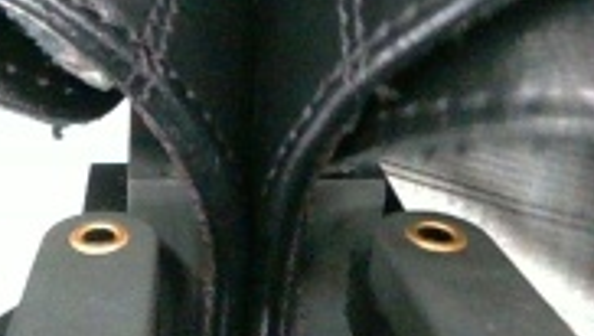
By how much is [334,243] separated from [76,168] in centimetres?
10.1

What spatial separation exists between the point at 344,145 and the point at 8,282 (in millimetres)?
120

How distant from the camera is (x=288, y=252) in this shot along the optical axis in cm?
8.5

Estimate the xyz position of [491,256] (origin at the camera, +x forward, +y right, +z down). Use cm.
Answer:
(7.5, 1.8, 0.8)

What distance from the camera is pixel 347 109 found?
7.8 cm

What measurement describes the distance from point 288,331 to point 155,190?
24mm

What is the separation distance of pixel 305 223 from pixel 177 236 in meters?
0.01

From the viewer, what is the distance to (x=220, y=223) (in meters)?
0.08

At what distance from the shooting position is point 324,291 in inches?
3.52

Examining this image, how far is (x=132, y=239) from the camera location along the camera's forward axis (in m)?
0.07

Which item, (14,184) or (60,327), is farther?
(14,184)

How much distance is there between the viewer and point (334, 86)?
3.08 inches

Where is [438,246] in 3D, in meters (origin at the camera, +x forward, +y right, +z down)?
(0.076, 0.014, 0.008)

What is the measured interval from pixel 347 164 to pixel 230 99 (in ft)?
0.05

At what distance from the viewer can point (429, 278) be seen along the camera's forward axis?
0.07 metres

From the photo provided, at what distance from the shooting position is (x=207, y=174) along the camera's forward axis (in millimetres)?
80

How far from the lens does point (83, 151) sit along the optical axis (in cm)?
16.9

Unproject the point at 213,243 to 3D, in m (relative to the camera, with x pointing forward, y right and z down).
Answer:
(0.082, -0.010, 0.008)
